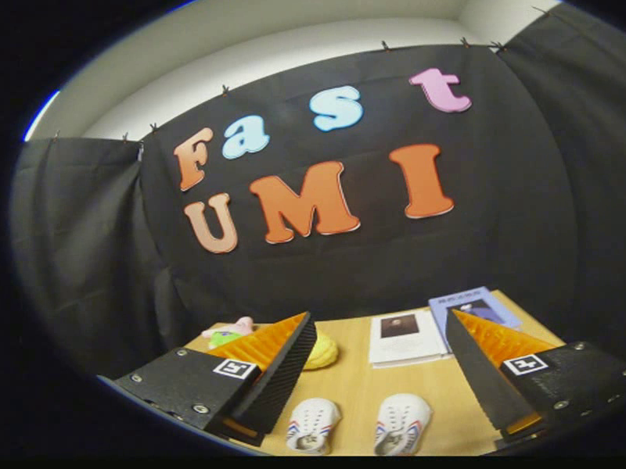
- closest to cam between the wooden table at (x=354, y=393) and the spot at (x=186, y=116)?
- The wooden table at (x=354, y=393).
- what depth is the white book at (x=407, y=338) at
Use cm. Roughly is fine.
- 61 cm.
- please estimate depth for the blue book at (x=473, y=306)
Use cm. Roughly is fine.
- 57 cm.
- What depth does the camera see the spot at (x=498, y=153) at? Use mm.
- 668 mm.
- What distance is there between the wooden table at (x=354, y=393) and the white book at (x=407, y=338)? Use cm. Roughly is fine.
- 24 cm.
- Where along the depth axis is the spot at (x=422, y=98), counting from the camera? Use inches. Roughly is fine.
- 29 in.
